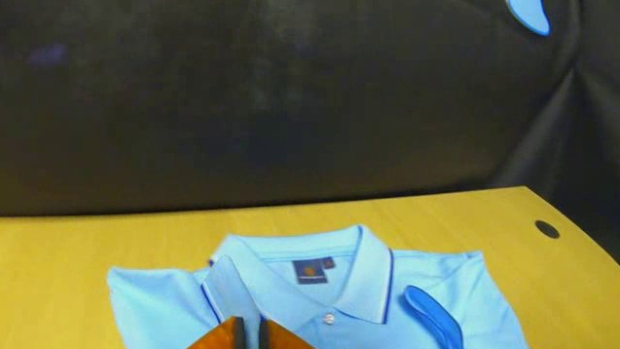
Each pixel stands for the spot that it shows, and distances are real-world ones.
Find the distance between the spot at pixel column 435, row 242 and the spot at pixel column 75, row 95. Roughly 390 mm.
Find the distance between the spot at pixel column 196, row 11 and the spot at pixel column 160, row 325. Roughly 252 mm.
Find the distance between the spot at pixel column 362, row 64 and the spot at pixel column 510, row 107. Roughly 259 mm.
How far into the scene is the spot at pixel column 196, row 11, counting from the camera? I'd estimate 194 mm.
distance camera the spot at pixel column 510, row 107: The depth is 373 mm.
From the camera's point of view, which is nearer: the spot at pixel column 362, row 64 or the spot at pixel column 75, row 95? The nearer one is the spot at pixel column 75, row 95.
